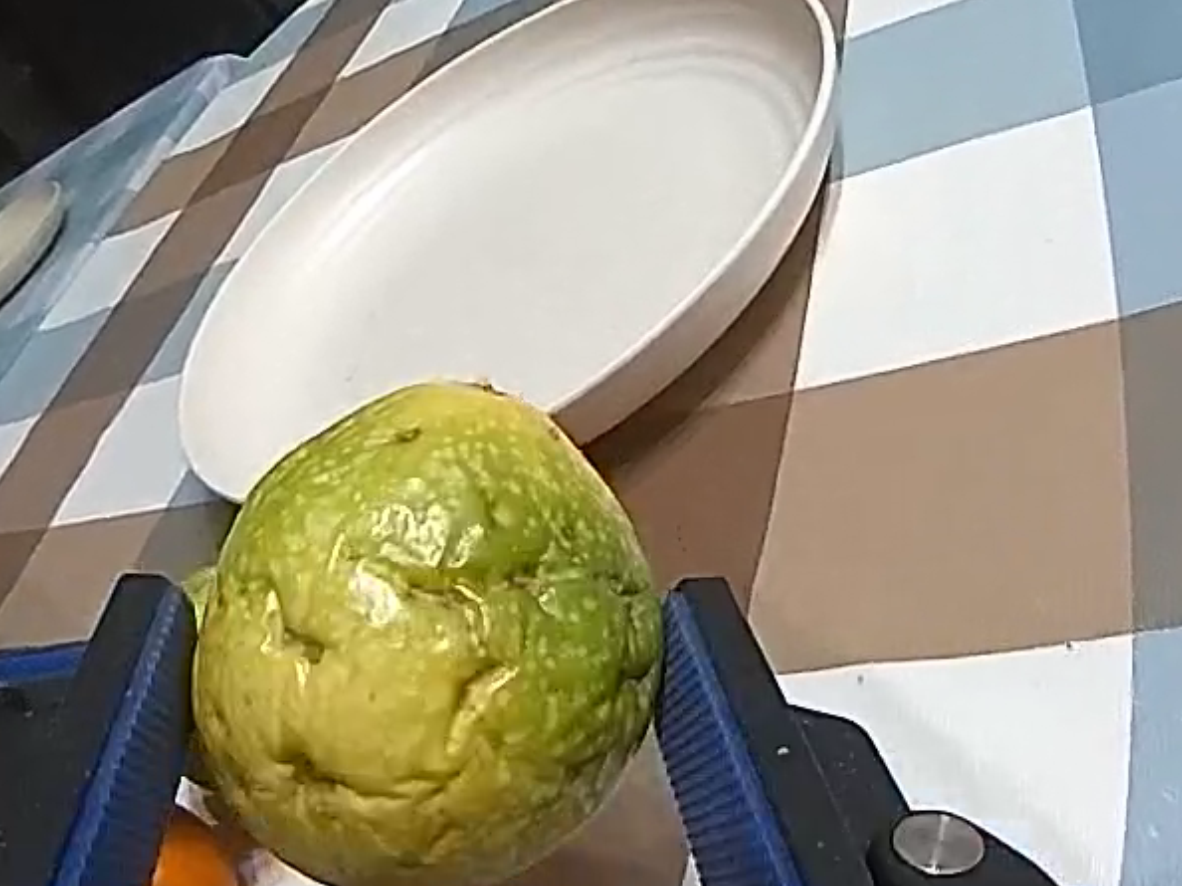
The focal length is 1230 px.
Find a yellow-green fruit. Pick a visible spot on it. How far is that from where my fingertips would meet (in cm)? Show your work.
Where the fingertips would meet: pixel (430, 652), depth ~ 12.9 cm
Yellow-green fruit: pixel (432, 640), depth ~ 10.5 cm
Forward = object depth - fingertip depth = 10.5 - 12.9 = -2.4 cm
Right of the fingertips ~ 0.0 cm
Down from the fingertips ~ -0.8 cm
Straight-line distance = sqrt(forward**2 + right**2 + down**2) = sqrt((-2.4)**2 + 0.0**2 + (-0.8)**2) = 2.5 cm
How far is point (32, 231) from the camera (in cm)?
102.8
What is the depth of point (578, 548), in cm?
11.4
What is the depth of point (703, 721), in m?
0.099
